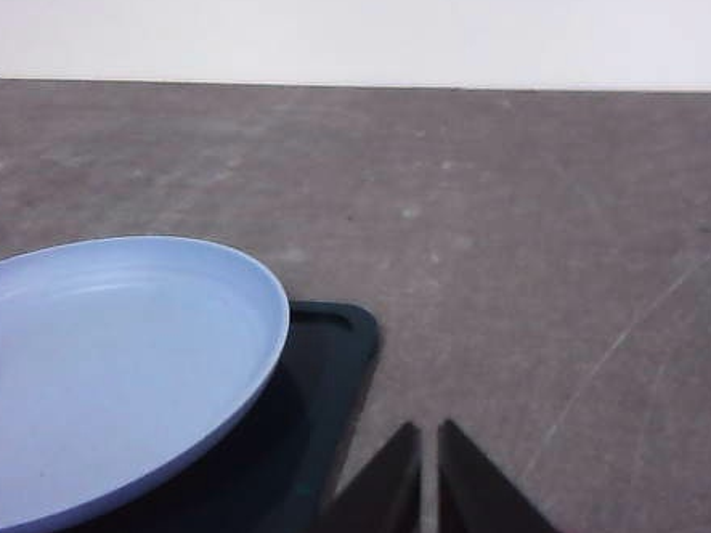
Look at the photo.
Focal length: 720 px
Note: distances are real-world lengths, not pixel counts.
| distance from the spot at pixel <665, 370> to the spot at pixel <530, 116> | 36 cm |
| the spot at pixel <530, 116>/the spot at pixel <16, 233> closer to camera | the spot at pixel <16, 233> |
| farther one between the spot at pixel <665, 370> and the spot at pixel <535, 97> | the spot at pixel <535, 97> |
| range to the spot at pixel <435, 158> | 56 cm |
